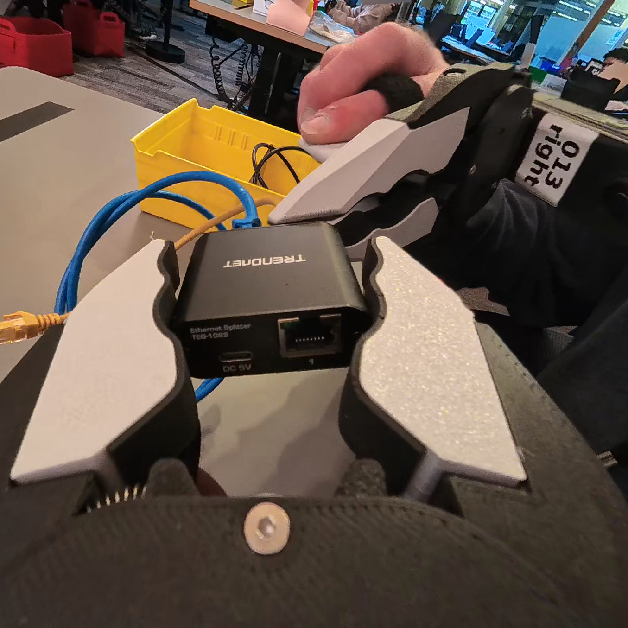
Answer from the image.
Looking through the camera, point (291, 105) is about 118.6 inches away.
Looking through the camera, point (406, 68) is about 7.1 inches away.
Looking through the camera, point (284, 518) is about 2.1 inches away.
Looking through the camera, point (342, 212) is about 5.6 inches away.
